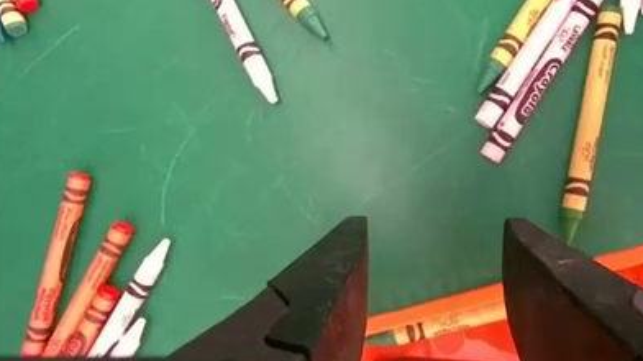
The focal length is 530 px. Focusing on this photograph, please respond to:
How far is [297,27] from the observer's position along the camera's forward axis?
227mm

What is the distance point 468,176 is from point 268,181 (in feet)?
0.271

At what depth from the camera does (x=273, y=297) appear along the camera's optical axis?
0.074 meters

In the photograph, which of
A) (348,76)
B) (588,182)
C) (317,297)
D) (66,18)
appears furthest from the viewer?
(66,18)

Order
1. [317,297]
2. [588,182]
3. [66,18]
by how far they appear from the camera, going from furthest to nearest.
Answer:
[66,18], [588,182], [317,297]

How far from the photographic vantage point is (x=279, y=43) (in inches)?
9.02

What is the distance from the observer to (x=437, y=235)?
20.9 centimetres

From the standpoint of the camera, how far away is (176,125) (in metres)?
0.240

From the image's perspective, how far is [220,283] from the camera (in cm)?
23.2

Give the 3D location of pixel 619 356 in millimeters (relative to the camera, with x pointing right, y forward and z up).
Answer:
(36, 61, -21)

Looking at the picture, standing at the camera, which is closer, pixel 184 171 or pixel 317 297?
pixel 317 297

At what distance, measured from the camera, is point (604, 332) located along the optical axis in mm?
63

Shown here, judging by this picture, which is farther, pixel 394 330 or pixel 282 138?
pixel 282 138

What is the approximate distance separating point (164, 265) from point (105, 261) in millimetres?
24

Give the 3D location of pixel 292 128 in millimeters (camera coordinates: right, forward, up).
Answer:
(-11, 226, 22)

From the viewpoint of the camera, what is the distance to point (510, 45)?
0.648ft

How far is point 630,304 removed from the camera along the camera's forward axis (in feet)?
0.218

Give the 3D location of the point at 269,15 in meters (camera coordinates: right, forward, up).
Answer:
(-0.021, 0.231, 0.071)

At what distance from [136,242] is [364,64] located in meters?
0.123

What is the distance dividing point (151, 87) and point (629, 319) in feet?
0.722

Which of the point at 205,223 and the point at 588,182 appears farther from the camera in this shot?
the point at 205,223

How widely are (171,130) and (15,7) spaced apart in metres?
0.094

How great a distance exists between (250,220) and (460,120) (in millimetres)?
96
